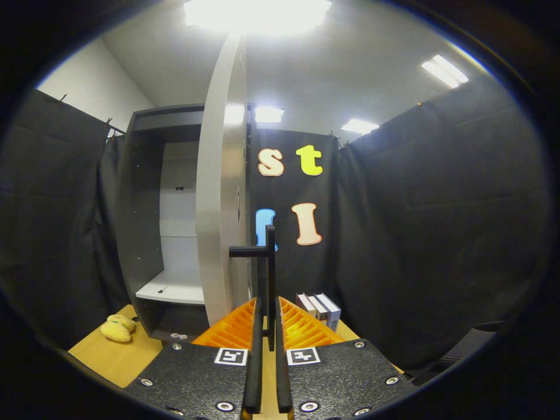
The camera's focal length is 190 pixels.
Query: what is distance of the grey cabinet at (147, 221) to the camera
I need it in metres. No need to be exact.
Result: 0.19 metres
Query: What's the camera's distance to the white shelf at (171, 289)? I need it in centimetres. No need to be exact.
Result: 17 centimetres
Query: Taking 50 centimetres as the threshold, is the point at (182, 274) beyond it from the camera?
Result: no
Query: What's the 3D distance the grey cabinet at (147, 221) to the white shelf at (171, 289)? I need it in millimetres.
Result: 99 millimetres
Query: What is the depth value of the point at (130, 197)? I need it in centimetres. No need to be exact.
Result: 16 centimetres
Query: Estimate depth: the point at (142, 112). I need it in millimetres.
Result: 149 millimetres
